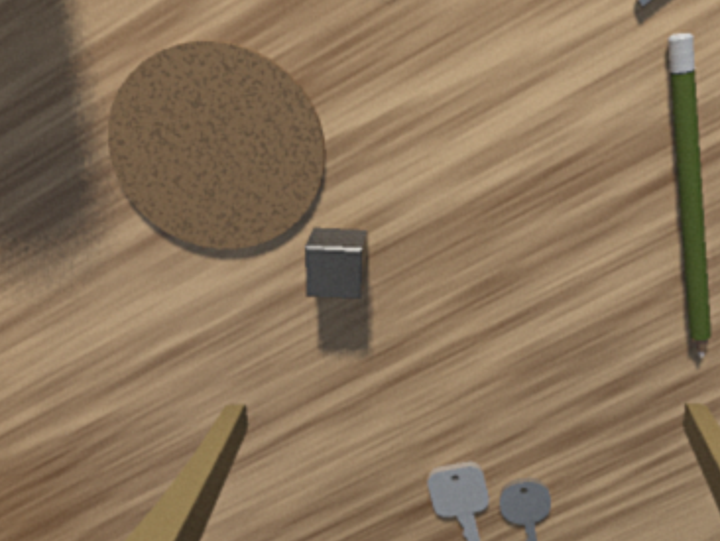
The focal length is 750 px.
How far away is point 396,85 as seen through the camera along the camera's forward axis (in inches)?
11.82

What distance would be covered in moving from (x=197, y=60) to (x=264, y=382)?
0.149 metres

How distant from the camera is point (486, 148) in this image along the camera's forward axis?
30.7cm

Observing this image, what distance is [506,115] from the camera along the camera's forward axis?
300 millimetres

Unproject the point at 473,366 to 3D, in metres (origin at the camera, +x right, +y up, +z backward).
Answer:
(0.053, -0.045, -0.349)

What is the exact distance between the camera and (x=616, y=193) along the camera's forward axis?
1.012ft

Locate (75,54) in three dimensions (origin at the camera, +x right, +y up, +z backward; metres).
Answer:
(-0.110, 0.086, -0.309)

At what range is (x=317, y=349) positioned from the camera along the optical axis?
0.352 meters

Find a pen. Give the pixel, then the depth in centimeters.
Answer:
(691, 185), 29.4 centimeters

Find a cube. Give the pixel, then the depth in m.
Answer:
(335, 264), 0.310 m

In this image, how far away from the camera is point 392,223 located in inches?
12.76

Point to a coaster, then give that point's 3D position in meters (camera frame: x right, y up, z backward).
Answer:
[217,144], at (-0.057, 0.052, -0.314)

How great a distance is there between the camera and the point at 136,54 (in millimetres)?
307

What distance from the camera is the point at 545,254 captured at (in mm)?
323
